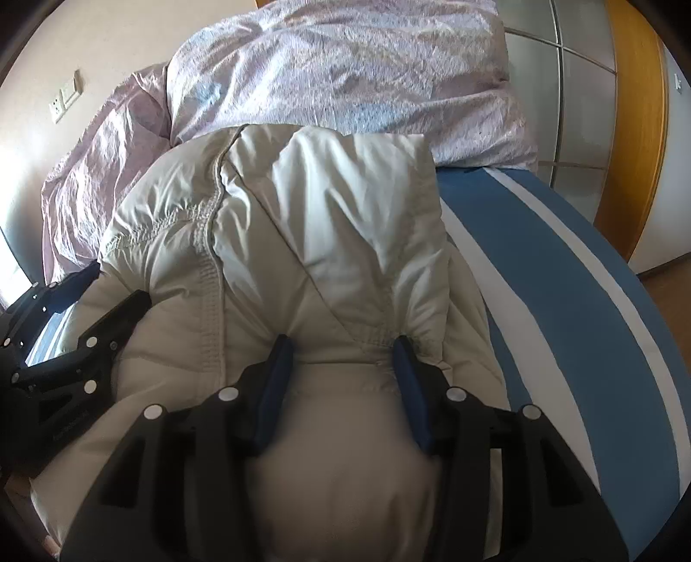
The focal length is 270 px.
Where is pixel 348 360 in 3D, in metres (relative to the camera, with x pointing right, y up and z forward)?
(0.002, -0.036, 0.118)

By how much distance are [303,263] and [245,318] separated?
3.7 cm

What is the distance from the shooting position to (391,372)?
0.115m

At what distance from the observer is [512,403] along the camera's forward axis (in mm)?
122

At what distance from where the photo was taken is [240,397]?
7.2 centimetres

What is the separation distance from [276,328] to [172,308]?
56 millimetres

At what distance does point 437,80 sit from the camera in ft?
0.845

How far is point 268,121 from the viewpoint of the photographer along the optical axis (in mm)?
286

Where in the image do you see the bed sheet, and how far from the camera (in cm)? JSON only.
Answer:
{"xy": [562, 281], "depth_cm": 17.2}

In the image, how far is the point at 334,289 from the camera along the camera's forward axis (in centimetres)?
11.5

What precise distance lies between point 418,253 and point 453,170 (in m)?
0.300

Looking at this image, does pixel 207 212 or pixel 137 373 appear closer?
pixel 137 373

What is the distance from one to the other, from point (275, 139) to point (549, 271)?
0.779 feet

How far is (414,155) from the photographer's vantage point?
107 millimetres

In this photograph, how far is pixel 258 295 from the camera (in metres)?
0.115

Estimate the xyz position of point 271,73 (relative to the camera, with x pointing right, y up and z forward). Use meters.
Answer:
(-0.097, 0.280, 0.263)

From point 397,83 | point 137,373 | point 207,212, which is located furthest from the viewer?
point 397,83

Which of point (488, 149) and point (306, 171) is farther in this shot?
point (488, 149)
